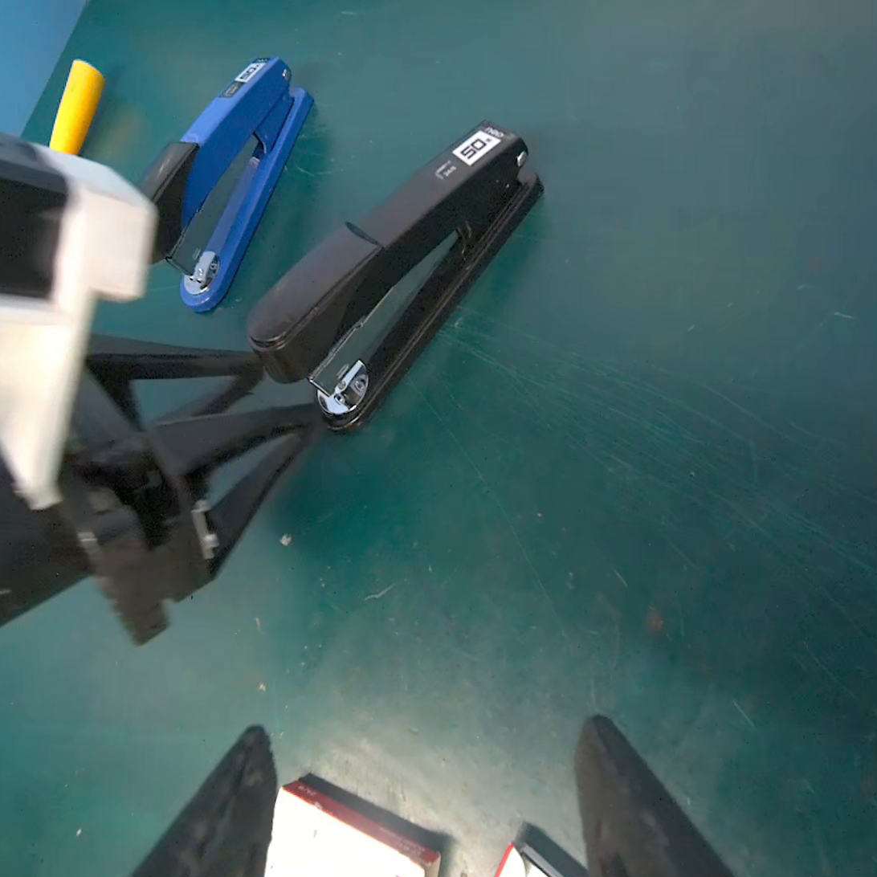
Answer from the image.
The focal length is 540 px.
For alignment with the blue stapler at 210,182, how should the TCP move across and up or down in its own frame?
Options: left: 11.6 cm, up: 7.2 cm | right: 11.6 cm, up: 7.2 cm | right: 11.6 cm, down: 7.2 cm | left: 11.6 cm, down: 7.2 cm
left: 11.6 cm, up: 7.2 cm
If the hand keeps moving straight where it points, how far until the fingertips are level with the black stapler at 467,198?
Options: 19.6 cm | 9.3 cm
19.6 cm
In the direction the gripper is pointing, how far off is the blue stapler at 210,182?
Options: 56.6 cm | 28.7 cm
28.7 cm
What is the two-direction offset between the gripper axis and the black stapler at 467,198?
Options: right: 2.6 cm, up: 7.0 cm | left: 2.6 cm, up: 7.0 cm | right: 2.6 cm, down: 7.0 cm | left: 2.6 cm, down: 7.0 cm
right: 2.6 cm, up: 7.0 cm
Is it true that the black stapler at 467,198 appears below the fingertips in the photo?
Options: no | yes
no
